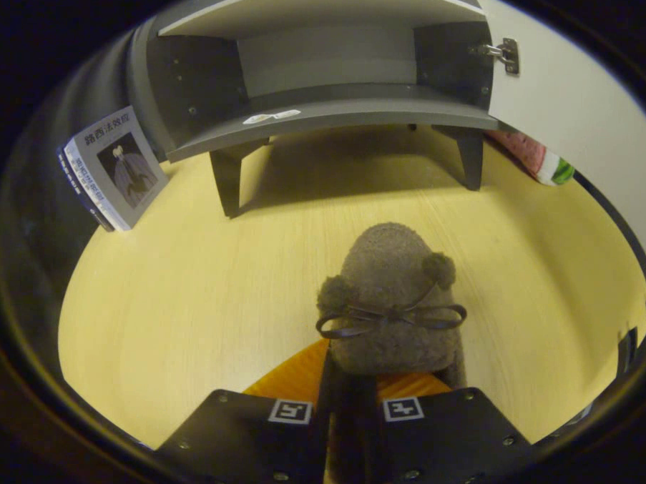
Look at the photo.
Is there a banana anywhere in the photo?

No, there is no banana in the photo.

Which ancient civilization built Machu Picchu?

The Inca

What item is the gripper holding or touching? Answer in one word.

Slipper

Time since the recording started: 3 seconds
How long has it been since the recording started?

3 seconds

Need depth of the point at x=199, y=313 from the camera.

192 millimeters.

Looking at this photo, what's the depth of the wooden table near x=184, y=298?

207 millimeters.

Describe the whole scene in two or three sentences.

A fisheye view shows a light wooden surface with a dark grey cabinet on legs standing at the back, its door open to the right. A book with a pale cover stands on the left, and a red, white and green item lies on the right. In the foreground, a fuzzy brown slipper with a bow and pom-poms is at the gripper.

